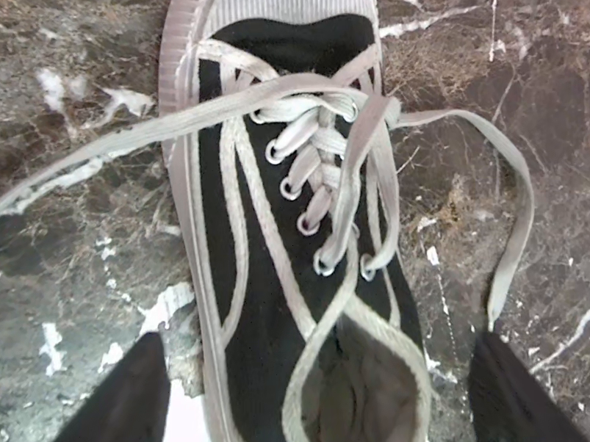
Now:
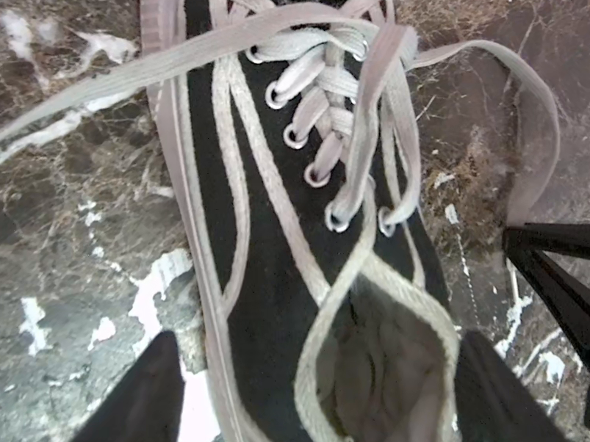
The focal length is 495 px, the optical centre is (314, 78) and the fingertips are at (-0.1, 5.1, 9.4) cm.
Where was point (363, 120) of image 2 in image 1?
[348, 183]
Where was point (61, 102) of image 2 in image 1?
[87, 152]
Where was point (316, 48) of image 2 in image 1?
[311, 111]
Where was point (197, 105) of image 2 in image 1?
[205, 159]
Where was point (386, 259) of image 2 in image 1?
[366, 300]
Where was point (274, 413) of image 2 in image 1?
[263, 435]
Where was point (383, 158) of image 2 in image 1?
[367, 209]
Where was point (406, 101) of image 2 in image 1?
[389, 158]
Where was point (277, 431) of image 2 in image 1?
out of view
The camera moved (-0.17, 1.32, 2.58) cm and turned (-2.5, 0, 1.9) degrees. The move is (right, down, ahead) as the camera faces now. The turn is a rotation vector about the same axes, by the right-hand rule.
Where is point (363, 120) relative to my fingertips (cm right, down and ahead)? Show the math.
Match in image 1: (348, 183)
Lens distortion: small, but non-square pixels can throw off triangulation
Depth by eye ≈ 14.3 cm
Right of the camera = (x - centre x) × depth / focal length = (363 - 314) × 14.3 / 495 = 1.4 cm
Down from the camera = (y - centre y) × depth / focal length = (120 - 78) × 14.3 / 495 = 1.2 cm
From the fingertips = (right, down, depth) - fingertips = (1.4, 1.2, 14.3) - (-0.1, 5.1, 9.4) = (1.5, -3.9, 4.9) cm
Would closing now pinch that exact spot? no
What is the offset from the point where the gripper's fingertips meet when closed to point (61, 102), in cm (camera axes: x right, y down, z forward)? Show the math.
Match in image 1: (87, 152)
Lens distortion: small, but non-square pixels can throw off triangulation
Depth by eye ≈ 16.0 cm
Right of the camera = (x - centre x) × depth / focal length = (61 - 314) × 16.0 / 495 = -8.2 cm
Down from the camera = (y - centre y) × depth / focal length = (102 - 78) × 16.0 / 495 = 0.8 cm
From the fingertips = (right, down, depth) - fingertips = (-8.2, 0.8, 16.0) - (-0.1, 5.1, 9.4) = (-8.1, -4.3, 6.6) cm
Would closing now pinch that exact spot? no
